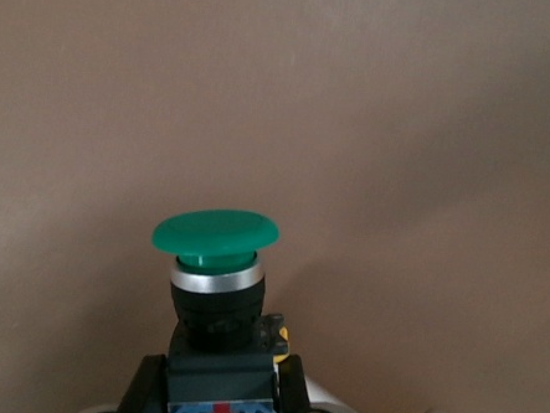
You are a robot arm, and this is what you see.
Is the gap between the camera and the green cap at (215, 235) smaller than 20 centimetres? Reply YES or NO.
YES.
Estimate depth: the spot at pixel (116, 386). [centimeters] Answer in a sentence.
The photo places the spot at pixel (116, 386) at a depth of 33.2 centimetres.
Estimate depth: the spot at pixel (277, 53). [centimeters] Answer in a sentence.
Judging by eye, the spot at pixel (277, 53) is 29.7 centimetres from the camera.
Say the depth of the spot at pixel (369, 382). [centimeters] Answer in a sentence.
The camera sees the spot at pixel (369, 382) at a depth of 34.4 centimetres.
What's the straight distance from the spot at pixel (380, 376) over to the green cap at (215, 235) (centimeters)? Answer in a sentence.
Between the spot at pixel (380, 376) and the green cap at (215, 235), the distance is 24.8 centimetres.
How far from the camera would you say the spot at pixel (380, 376) is (centimeters)? Answer in a sentence.
Seen from the camera, the spot at pixel (380, 376) lies at a depth of 34.4 centimetres.
Compute the depth of the spot at pixel (169, 114) in camera coordinates. [centimeters] Answer in a sentence.
The photo places the spot at pixel (169, 114) at a depth of 30.0 centimetres.
What is the depth separation between the spot at pixel (193, 329) and the spot at pixel (93, 386), the farther of the two (centimeters)? Answer in a sentence.
With the spot at pixel (193, 329) set to zero depth, the spot at pixel (93, 386) sits at 18.3 centimetres.
